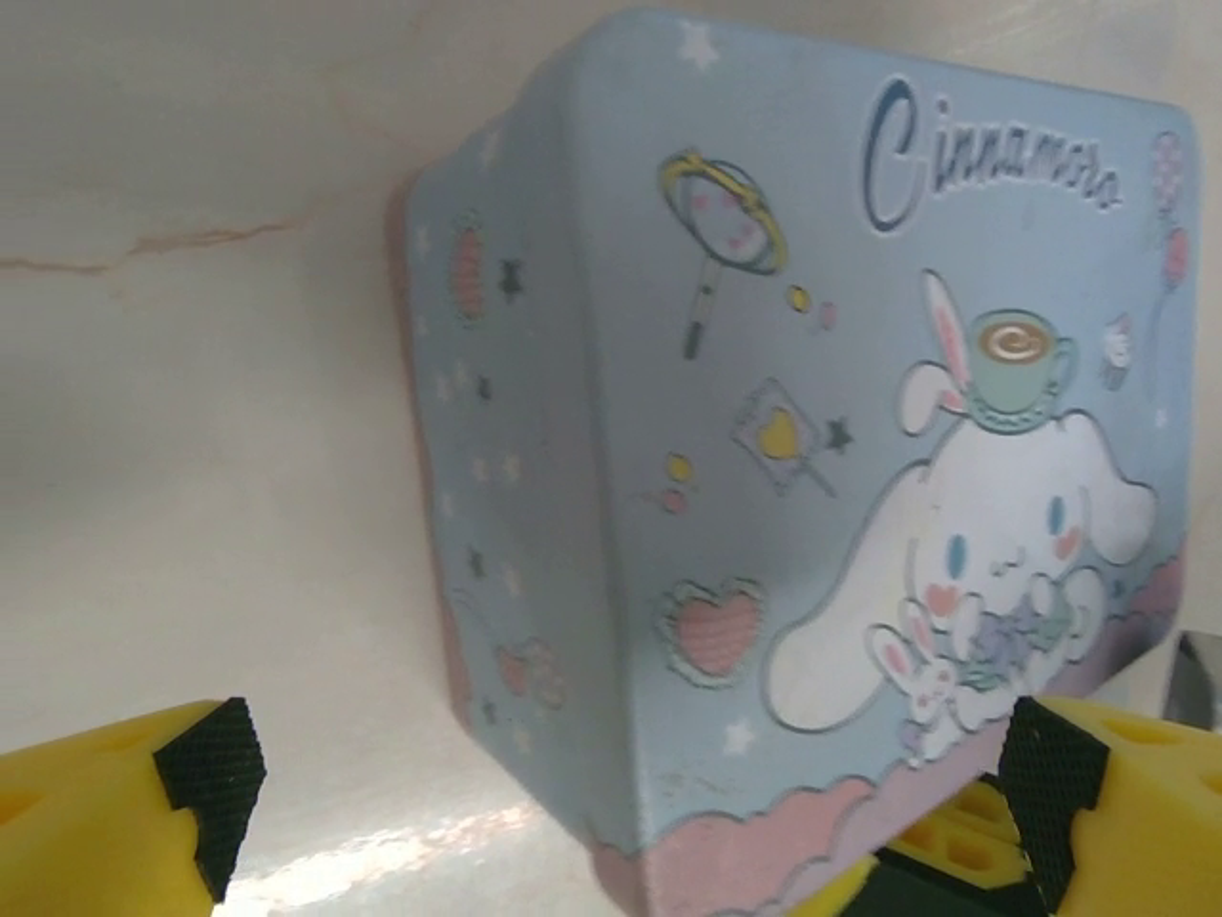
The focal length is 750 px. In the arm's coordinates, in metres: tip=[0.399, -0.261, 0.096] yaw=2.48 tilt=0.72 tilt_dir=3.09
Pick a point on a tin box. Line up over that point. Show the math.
Tin box: pixel (802, 440)
Spot straight below the gripper: (602, 724)
Offset right in the image ≈ 0.032 m
Offset up in the image ≈ 0.036 m
Image right, in the arm's axes = (cos(yaw), sin(yaw)) = (cos(2.48), sin(2.48)) = (-0.789, 0.614)
Image up, in the arm's axes = (-sin(yaw), cos(yaw)) = (-0.614, -0.789)
Move = offset right · image right + offset up · image up = 0.032 · (-0.789, 0.614) + 0.036 · (-0.614, -0.789) = (-0.047, -0.009) m
New position = tip + move = (0.399, -0.261) + (-0.047, -0.009) = (0.352, -0.270) m
Distance to move = √((-0.047)² + (-0.009)²) = 0.048 m
Already lined up (within 0.02 m)? 0.048 ≥ 0.02, so no
